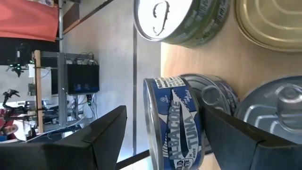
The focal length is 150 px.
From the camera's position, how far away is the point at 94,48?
2.69 metres

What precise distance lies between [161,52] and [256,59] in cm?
12.4

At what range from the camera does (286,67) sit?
124 mm

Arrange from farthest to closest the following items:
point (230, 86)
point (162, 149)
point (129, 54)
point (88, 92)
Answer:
point (88, 92) → point (129, 54) → point (230, 86) → point (162, 149)

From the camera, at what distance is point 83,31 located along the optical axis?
3063 millimetres

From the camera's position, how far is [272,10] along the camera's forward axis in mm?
121

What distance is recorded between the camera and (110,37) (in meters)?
2.26

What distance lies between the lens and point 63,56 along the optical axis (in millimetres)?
2392

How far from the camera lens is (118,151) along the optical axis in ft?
0.29

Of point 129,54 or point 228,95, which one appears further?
point 129,54

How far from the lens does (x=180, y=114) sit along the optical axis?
0.332 feet

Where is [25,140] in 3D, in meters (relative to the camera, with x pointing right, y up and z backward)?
(-2.145, -0.914, -2.561)

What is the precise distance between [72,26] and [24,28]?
3.408 feet

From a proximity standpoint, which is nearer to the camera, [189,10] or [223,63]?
[189,10]

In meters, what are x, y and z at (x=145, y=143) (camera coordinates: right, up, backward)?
(-0.080, -0.662, -1.780)

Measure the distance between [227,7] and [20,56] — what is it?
9.916 feet

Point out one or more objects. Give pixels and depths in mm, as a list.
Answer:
- blue albacore tin (176,123): 100 mm

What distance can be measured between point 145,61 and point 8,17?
361.0 cm
